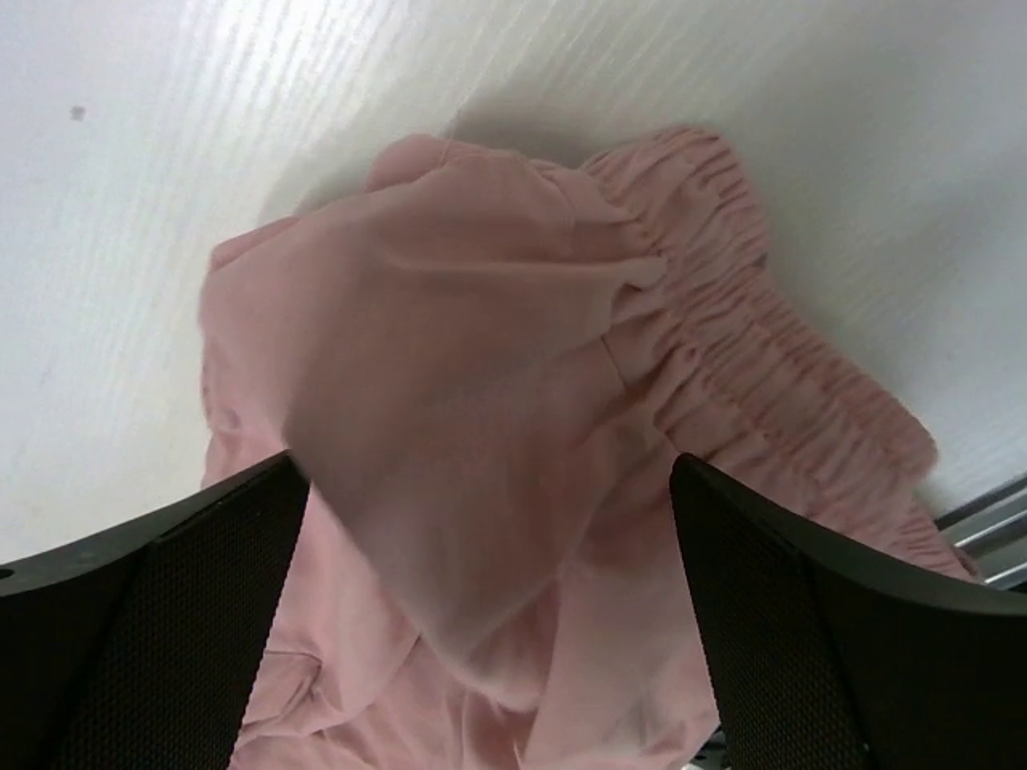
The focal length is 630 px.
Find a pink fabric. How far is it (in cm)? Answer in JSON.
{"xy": [487, 345], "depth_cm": 13.8}
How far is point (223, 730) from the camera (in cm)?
10.8
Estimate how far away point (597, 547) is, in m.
0.151
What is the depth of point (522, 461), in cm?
14.5
